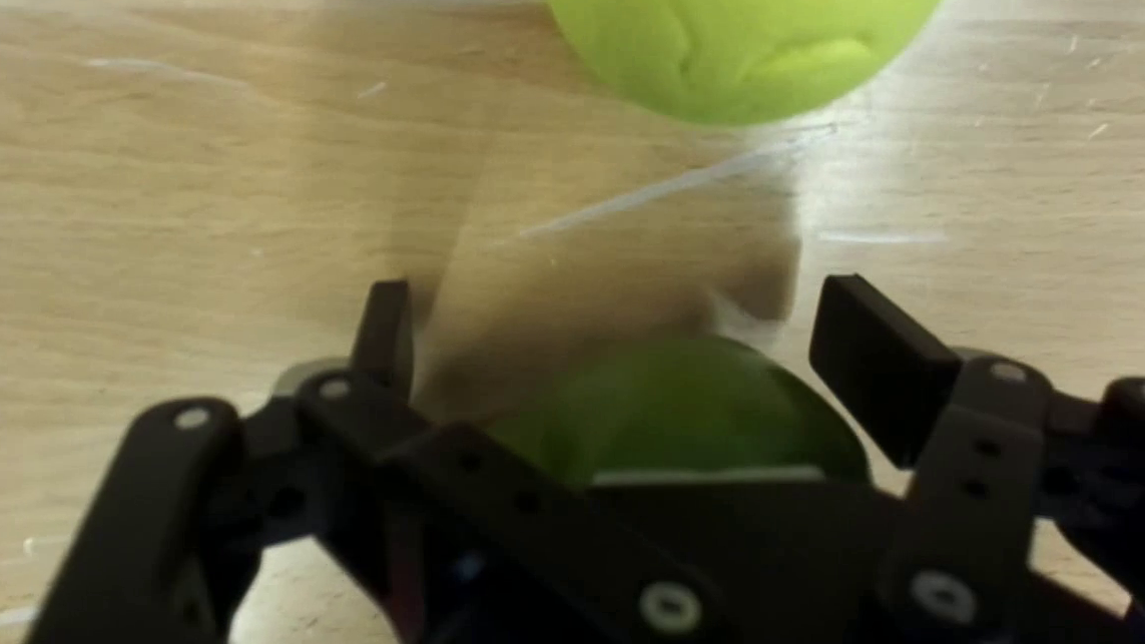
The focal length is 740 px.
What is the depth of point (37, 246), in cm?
14.2
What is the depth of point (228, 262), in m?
0.15
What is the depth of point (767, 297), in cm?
15.9
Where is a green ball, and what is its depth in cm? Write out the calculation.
Location: (732, 19)
Edge pixels: (558, 23), (924, 23)
Apparent size = 924 - 558 = 366 px
Real size ≈ 4.9 cm
Distance = focal length · real size / apparent size = 740 · 4.9 / 366 = 9.9 cm
